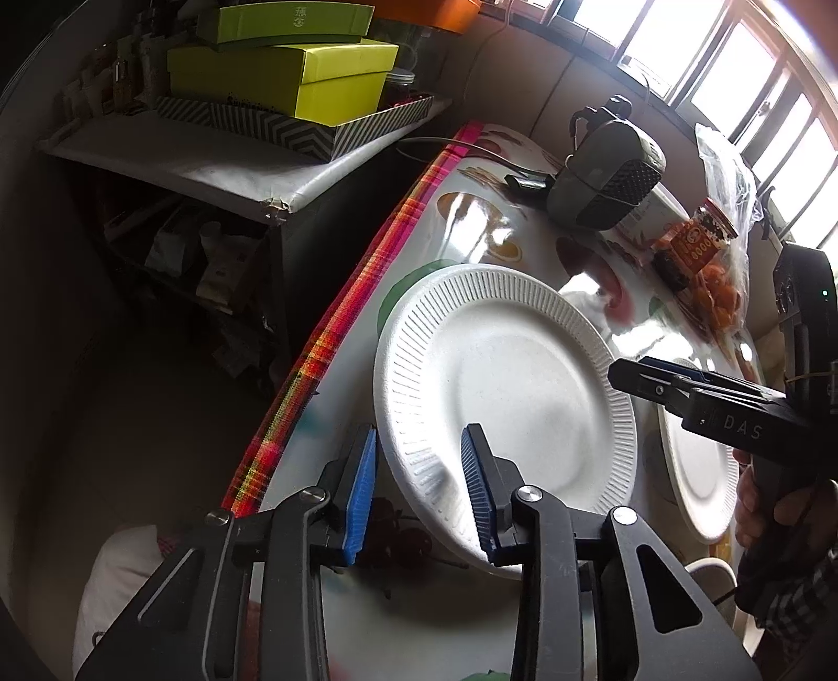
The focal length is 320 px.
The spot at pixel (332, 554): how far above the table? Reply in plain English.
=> Relative to the table, the height of the spot at pixel (332, 554) is 5.8 cm.
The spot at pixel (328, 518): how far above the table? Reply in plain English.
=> Measured up from the table, the spot at pixel (328, 518) is at 5.2 cm.
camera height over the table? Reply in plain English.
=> The camera is 14.0 cm above the table.
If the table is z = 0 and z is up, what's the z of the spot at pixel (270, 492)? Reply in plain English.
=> Relative to the table, the height of the spot at pixel (270, 492) is 0.0 cm.
